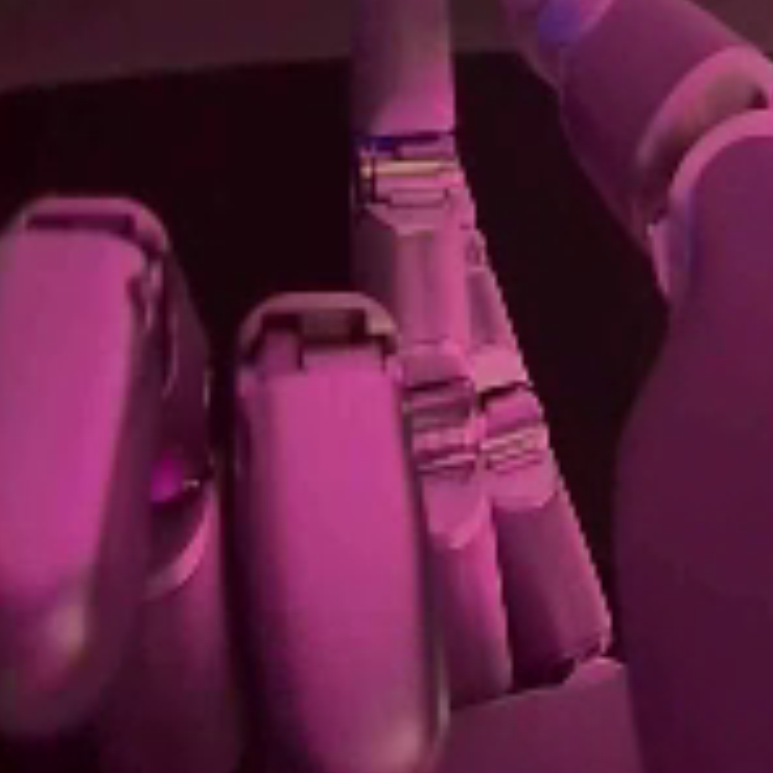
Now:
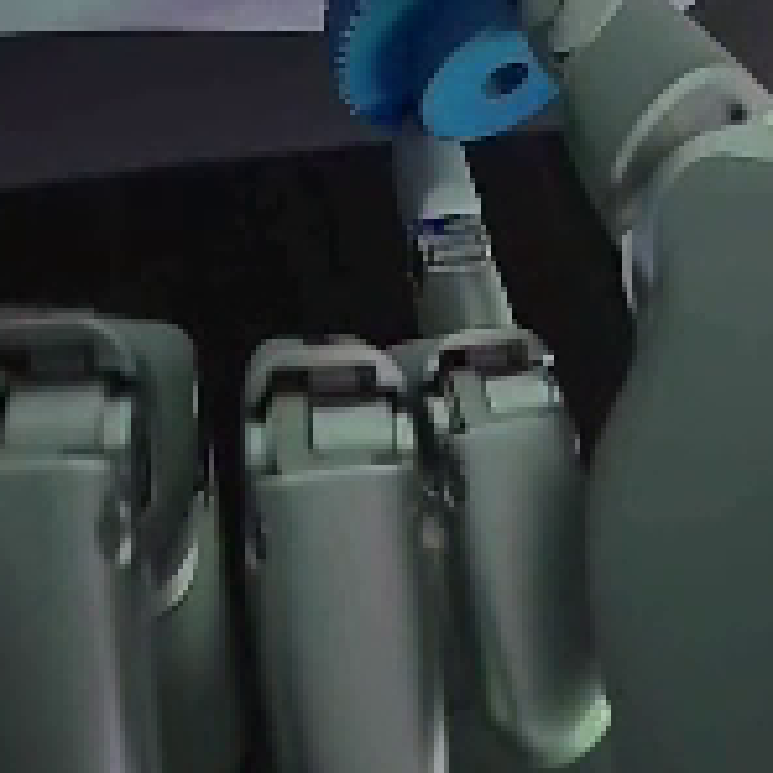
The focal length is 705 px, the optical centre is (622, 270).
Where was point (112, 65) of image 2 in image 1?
out of view
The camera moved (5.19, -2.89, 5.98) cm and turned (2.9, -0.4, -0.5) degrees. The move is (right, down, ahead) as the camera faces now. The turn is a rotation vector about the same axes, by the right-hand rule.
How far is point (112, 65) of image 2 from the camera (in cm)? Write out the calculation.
Match in image 1: out of view, so can't triangulate
Depth by eye ≈ 16.7 cm
